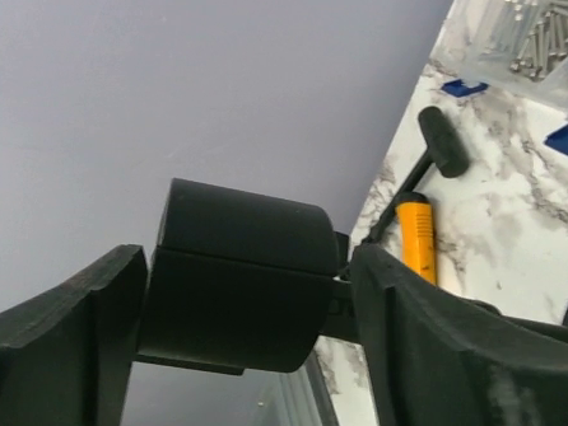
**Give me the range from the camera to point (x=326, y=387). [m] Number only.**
0.555

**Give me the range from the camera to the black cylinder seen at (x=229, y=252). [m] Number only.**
0.112

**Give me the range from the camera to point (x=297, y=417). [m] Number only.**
0.604

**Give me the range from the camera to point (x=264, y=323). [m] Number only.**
0.116

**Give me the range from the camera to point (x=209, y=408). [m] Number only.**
0.732

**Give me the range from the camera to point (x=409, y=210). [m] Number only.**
0.420

